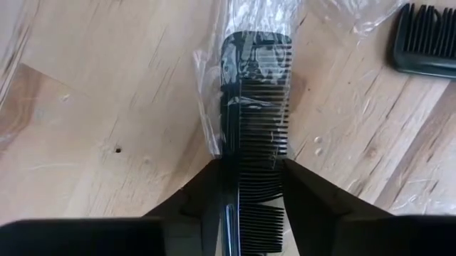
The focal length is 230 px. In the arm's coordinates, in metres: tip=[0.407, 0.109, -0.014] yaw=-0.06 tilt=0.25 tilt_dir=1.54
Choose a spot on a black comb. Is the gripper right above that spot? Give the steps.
Black comb: at (254, 142)
Spot straight below the gripper: (254, 167)
Error right in the picture ~ -0.002 m
Error up in the picture ~ 0.014 m
Picture right, in the arm's axes = (cos(yaw), sin(yaw)) = (cos(-0.06), sin(-0.06)) = (0.998, -0.060)
Picture up, in the arm's axes = (-sin(yaw), cos(yaw)) = (0.060, 0.998)
Move = error right * picture right + error up * picture up = -0.002 * (0.998, -0.060) + 0.014 * (0.060, 0.998) = (-0.001, 0.014) m
New position = tip + move = (0.407, 0.109) + (-0.001, 0.014) = (0.406, 0.123) m
Length of the move = sqrt((-0.001)**2 + 0.014**2) = 0.014 m
Lined up (within 0.02 m)? 0.014 < 0.02, so yes
